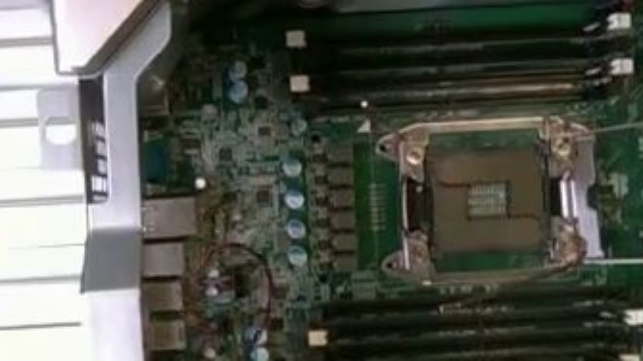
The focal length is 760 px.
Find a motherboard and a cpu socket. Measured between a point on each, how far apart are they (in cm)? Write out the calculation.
Motherboard: at (438, 246), depth ≈ 35.5 cm
Cpu socket: at (494, 191), depth ≈ 35.5 cm
Gap in the image plane ≈ 3.7 cm
Depth gap = 35.5 − 35.5 = 0.0 cm
Distance = √(gap in the image plane² + depth gap²) = √(3.7² + 0.0²) = 3.7 cm
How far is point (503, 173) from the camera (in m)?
0.354
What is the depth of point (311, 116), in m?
0.355
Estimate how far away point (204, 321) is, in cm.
35.9
